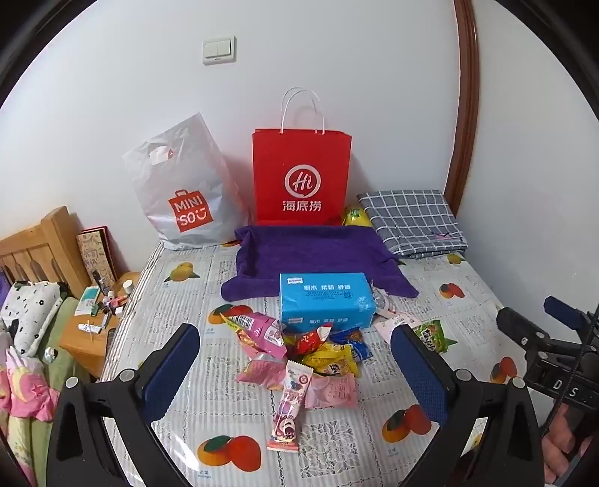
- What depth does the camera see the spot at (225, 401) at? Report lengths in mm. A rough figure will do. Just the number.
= 265
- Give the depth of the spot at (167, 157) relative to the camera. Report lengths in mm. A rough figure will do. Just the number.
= 376
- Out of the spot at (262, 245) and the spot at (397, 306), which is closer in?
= spot at (397, 306)
